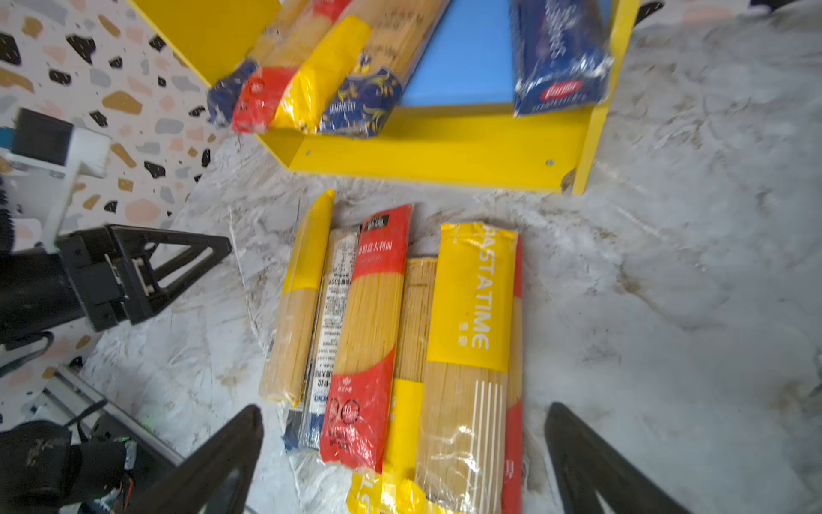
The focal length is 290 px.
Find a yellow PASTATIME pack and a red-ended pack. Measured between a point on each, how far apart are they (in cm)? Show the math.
Yellow PASTATIME pack: at (469, 338), depth ≈ 27.1 cm
Red-ended pack: at (355, 429), depth ≈ 27.6 cm
Offset across the image ≈ 13.6 cm
Depth offset = 27.6 - 27.1 = 0.5 cm
Total distance = sqrt(offset across the image^2 + depth offset^2) = sqrt(13.6^2 + 0.5^2) = 13.6 cm
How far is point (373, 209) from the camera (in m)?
0.458
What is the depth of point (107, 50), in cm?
56.7
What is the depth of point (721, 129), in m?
0.330
